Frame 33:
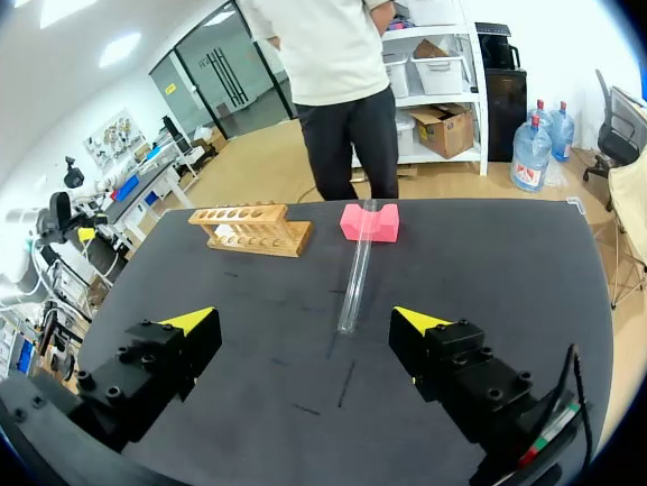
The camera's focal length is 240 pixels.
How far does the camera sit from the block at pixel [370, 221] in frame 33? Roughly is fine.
Maybe 346 mm.

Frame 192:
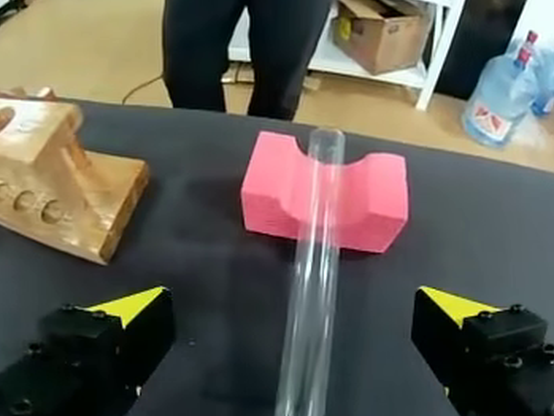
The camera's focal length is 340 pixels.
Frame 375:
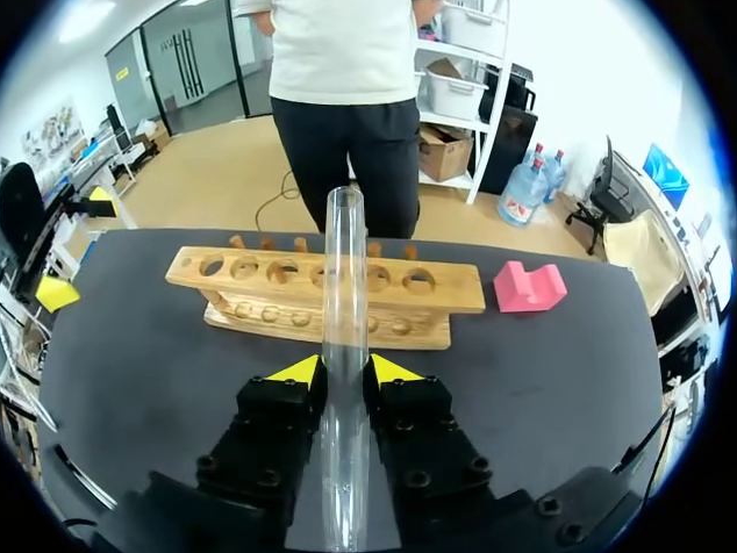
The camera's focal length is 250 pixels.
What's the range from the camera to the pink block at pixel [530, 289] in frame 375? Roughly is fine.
The pink block at pixel [530, 289] in frame 375 sits about 215 mm away.

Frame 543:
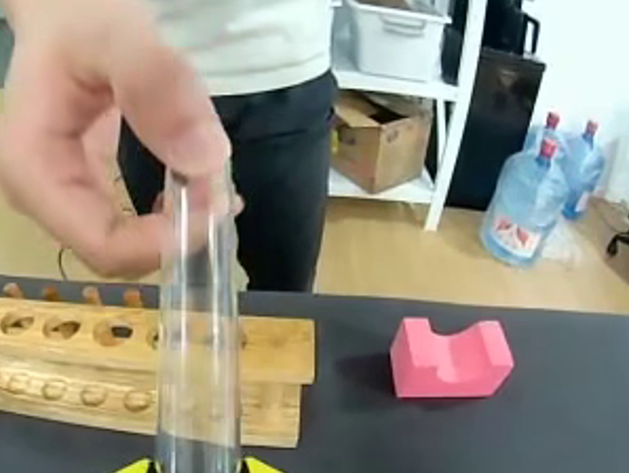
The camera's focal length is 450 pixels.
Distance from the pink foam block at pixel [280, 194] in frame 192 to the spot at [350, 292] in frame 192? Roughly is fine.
Around 63 mm, point to point.

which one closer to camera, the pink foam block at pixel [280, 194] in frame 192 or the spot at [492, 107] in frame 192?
Should be the pink foam block at pixel [280, 194] in frame 192.

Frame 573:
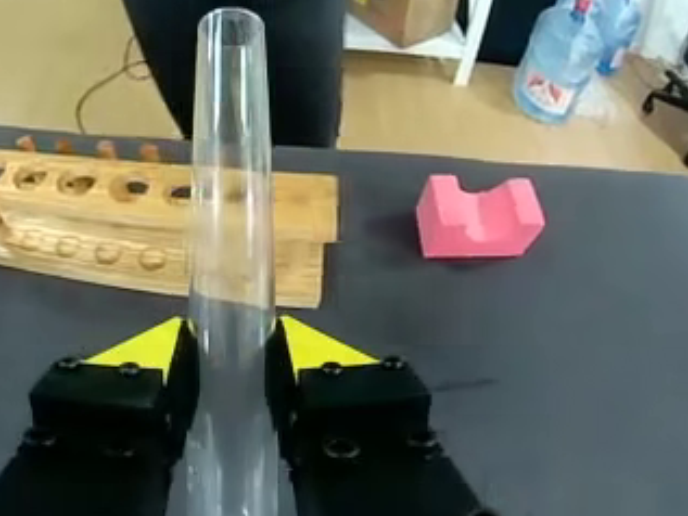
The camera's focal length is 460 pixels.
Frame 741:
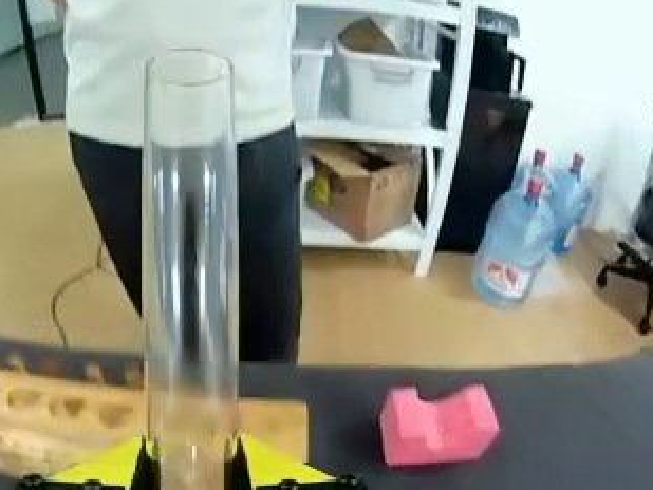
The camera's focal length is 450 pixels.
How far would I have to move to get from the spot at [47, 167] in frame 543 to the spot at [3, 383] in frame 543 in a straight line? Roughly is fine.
My estimate is 202 mm.

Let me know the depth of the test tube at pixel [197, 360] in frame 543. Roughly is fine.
The depth is 96 mm.

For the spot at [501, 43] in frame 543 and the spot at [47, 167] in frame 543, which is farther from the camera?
That's the spot at [501, 43] in frame 543.

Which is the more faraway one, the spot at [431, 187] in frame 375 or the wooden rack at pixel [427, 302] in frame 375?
Looks like the spot at [431, 187] in frame 375.

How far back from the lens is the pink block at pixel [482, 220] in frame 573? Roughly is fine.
306 mm, roughly.

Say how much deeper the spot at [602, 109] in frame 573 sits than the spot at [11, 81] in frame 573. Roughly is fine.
About 288 mm further away.

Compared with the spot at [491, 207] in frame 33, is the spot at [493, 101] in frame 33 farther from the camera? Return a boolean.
True

